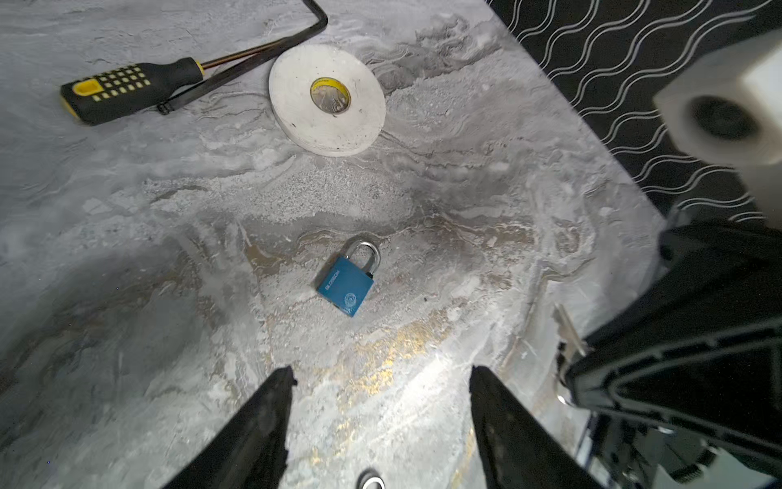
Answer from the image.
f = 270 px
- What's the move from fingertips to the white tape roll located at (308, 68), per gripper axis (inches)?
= left: 2.9; up: 3.9; forward: 10.2
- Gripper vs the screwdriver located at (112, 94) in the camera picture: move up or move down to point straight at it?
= up
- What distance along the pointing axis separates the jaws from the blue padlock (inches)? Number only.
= 4.9
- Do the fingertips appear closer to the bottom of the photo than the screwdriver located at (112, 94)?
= yes
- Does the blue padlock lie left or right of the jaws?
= left
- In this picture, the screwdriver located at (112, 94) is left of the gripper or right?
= left
